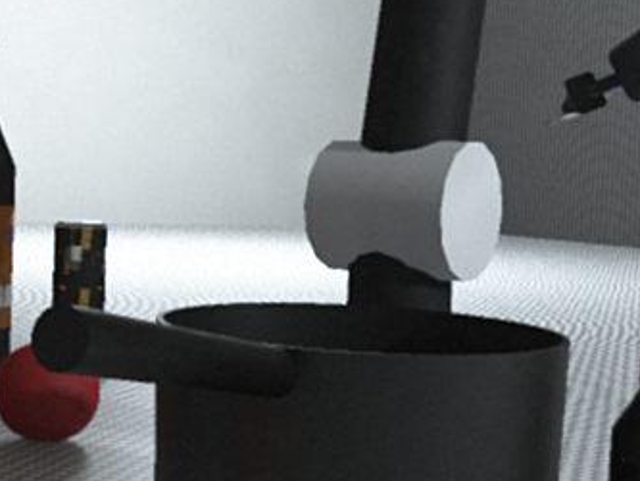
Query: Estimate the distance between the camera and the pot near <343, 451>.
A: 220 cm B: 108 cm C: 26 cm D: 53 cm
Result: D: 53 cm
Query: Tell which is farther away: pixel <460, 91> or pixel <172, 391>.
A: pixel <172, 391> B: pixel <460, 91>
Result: B: pixel <460, 91>
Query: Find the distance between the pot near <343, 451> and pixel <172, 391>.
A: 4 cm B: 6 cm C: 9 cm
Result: C: 9 cm
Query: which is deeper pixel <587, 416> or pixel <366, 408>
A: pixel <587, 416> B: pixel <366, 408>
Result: A: pixel <587, 416>
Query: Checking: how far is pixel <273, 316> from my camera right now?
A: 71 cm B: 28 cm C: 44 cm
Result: A: 71 cm
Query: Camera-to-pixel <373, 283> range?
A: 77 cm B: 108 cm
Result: A: 77 cm
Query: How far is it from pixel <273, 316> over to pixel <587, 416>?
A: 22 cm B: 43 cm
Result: B: 43 cm
